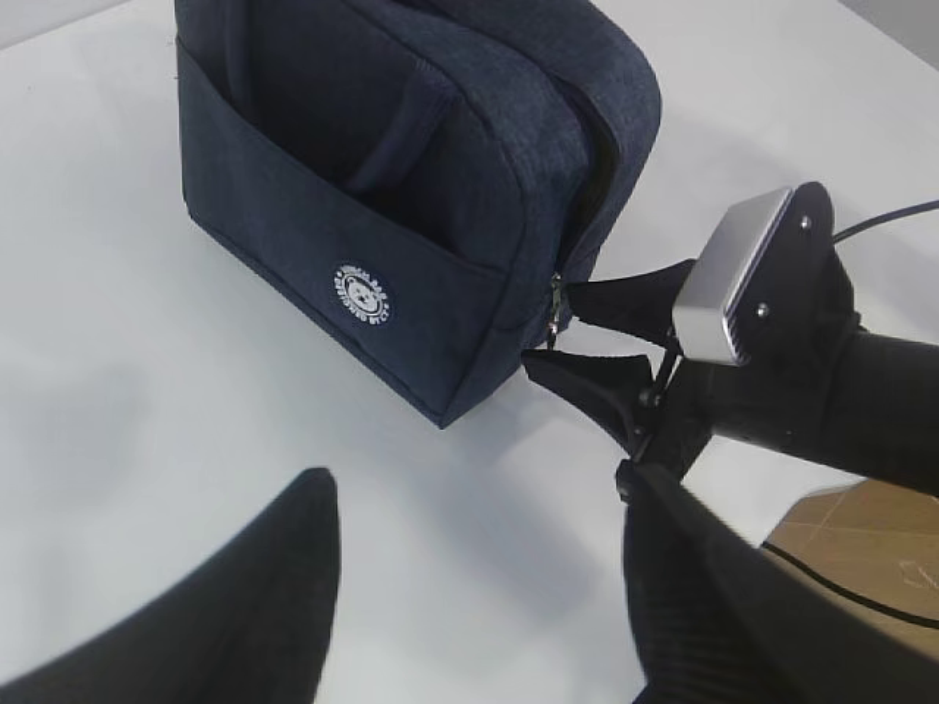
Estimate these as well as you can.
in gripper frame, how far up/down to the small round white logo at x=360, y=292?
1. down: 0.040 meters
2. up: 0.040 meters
1.
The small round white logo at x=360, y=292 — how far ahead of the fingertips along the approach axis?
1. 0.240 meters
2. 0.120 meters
1.
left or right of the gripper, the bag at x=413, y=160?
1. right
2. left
2.
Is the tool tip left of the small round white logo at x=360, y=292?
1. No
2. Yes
1.
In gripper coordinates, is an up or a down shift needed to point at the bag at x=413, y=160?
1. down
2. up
2.
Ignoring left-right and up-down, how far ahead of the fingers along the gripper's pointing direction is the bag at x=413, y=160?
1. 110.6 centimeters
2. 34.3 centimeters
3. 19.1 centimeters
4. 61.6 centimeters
3.
